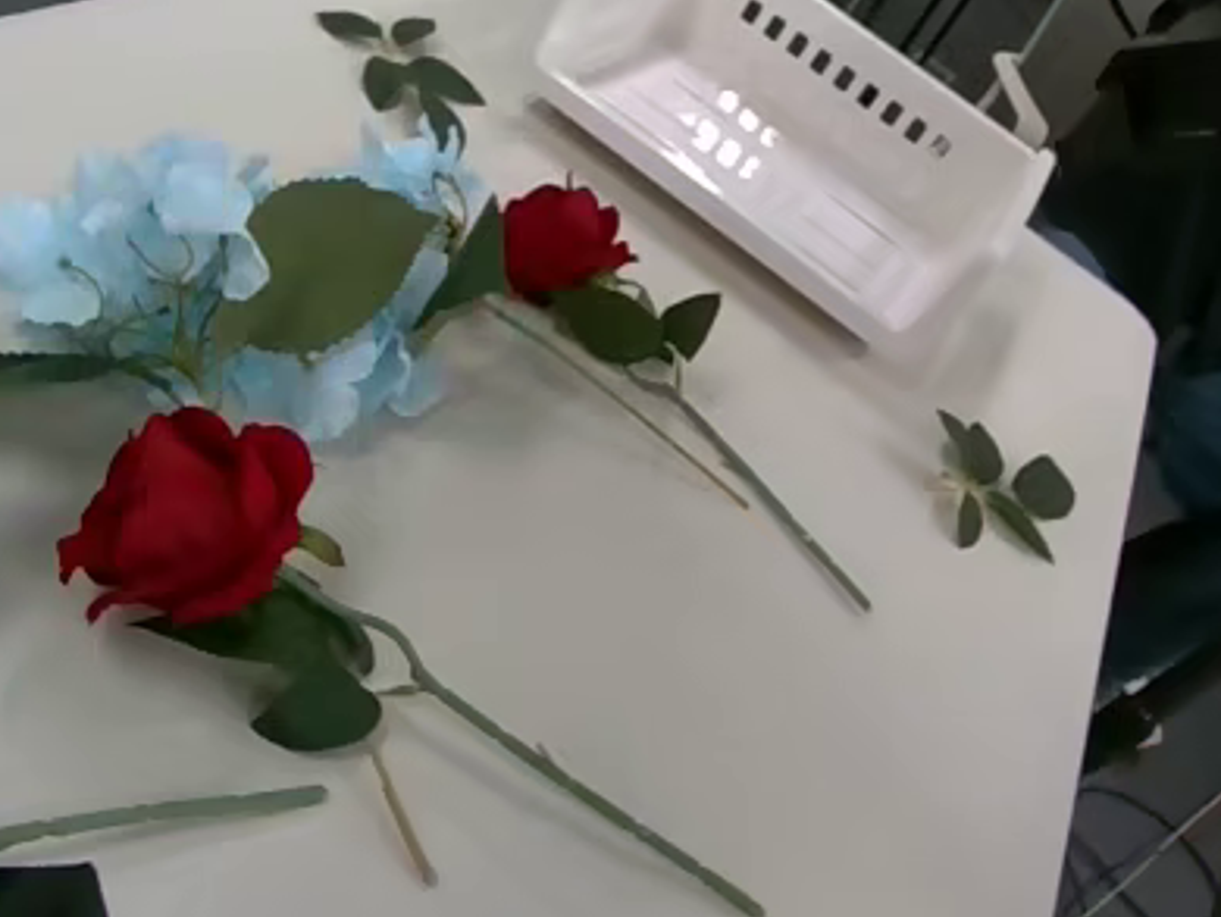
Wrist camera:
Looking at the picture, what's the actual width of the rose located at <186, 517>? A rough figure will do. 7 cm
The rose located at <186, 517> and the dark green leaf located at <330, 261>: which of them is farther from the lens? the dark green leaf
